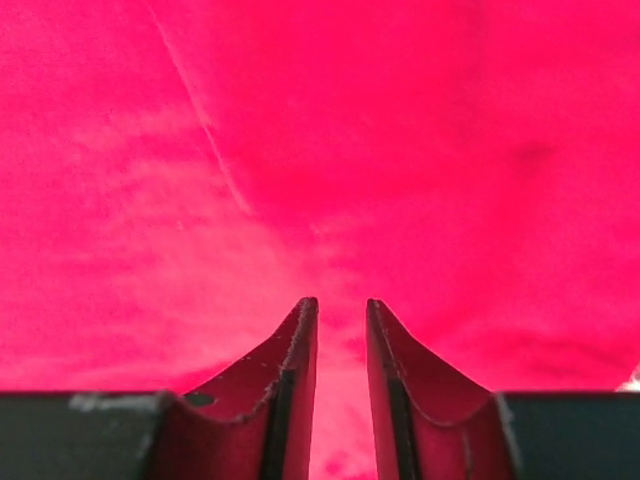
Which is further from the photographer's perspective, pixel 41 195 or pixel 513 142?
pixel 41 195

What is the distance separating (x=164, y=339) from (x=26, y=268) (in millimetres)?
74

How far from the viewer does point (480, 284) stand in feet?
0.668

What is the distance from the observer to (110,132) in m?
0.200

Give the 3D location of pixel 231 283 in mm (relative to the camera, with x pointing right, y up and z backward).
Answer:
(-40, -20, -224)

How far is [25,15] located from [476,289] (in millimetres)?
206

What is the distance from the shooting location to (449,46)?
166 mm

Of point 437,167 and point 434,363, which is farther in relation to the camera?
point 437,167

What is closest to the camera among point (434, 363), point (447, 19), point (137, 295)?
point (434, 363)

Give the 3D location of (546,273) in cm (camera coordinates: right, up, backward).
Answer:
(9.4, -1.4, -19.6)

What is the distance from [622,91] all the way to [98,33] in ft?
0.622

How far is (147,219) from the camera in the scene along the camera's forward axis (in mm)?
216

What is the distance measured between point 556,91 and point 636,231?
67mm

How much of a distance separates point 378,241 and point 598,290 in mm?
96

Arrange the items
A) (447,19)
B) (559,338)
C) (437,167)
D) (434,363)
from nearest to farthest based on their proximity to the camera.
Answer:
(434,363), (447,19), (437,167), (559,338)

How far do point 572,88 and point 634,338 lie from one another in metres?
0.118

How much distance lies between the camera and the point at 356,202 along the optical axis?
0.197 metres

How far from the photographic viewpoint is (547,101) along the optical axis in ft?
0.551

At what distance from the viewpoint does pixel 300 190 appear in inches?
7.80

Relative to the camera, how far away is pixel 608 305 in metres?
0.200

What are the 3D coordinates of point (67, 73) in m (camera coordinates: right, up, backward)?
(-0.097, 0.064, -0.191)

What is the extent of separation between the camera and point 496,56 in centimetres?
16.5
